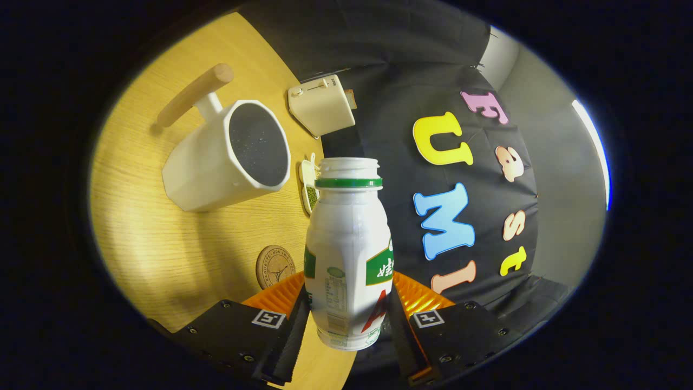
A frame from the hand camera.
Question: In terms of depth, which comes first from the camera: the round cork coaster at (x=274, y=266) or the small white dish at (x=308, y=183)?
Answer: round cork coaster

Question: Looking at this photo, what's the depth of the white cup at (x=224, y=157)? Give it in meters. Digits only.
Answer: 0.078

Question: Depth-wise, the cream toaster at (x=322, y=106) or the point at (x=476, y=151): which comes first?
Answer: cream toaster at (x=322, y=106)

